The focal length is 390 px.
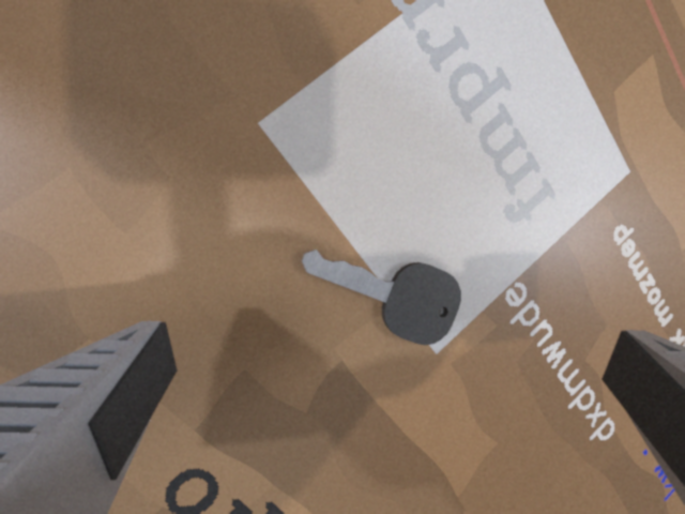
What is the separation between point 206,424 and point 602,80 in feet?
0.634

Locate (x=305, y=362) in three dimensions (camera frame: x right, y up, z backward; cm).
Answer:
(-1.3, -3.6, -13.4)

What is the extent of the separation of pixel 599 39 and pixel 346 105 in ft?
0.352

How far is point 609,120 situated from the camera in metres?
0.158

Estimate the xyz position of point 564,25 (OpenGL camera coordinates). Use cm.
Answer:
(8.3, 8.7, -14.7)

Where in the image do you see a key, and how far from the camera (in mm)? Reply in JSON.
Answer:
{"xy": [400, 296], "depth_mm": 137}

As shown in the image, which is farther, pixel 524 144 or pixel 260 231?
pixel 524 144

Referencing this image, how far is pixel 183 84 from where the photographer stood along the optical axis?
115mm

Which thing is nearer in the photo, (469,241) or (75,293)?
(75,293)

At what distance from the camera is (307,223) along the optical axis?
12.9 centimetres

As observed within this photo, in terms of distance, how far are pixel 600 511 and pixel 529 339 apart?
0.096m

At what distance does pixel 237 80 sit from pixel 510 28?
9.9 centimetres

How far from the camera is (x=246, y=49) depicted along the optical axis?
0.118 metres

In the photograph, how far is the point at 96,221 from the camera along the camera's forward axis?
0.113 metres

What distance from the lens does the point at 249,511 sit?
134 millimetres

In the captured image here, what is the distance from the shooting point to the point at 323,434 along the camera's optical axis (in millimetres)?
139

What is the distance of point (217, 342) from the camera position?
125mm

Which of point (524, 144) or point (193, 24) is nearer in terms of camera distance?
point (193, 24)
